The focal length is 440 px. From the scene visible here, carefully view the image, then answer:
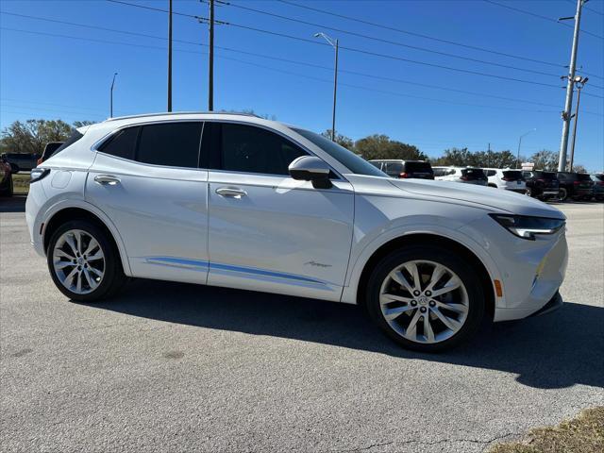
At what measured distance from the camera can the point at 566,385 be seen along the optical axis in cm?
292

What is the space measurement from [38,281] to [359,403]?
4087 mm

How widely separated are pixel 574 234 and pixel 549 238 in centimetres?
872

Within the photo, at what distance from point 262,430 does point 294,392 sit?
44cm

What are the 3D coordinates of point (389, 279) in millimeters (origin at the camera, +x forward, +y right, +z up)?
(3334, 658, -402)

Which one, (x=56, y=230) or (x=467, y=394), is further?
(x=56, y=230)

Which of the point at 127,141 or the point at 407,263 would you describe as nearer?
the point at 407,263

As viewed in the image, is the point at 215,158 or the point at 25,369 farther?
the point at 215,158

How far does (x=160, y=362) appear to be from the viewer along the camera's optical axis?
10.2 ft

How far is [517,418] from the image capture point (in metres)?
2.51

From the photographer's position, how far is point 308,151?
12.0ft

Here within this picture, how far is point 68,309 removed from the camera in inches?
163

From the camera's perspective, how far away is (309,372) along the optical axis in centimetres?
303

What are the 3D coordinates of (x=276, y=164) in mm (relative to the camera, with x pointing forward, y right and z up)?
(3721, -218, 520)

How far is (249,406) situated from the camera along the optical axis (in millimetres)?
2590

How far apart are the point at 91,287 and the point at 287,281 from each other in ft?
6.67

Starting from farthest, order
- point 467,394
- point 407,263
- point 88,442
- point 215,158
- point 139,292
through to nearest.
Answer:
1. point 139,292
2. point 215,158
3. point 407,263
4. point 467,394
5. point 88,442

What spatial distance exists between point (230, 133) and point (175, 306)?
1773 millimetres

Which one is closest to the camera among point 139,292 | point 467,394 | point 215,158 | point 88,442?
point 88,442

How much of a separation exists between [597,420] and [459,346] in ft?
3.41

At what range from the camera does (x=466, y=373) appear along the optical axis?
307cm

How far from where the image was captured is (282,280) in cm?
358

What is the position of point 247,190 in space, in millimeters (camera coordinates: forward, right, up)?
(3643, -447, 299)
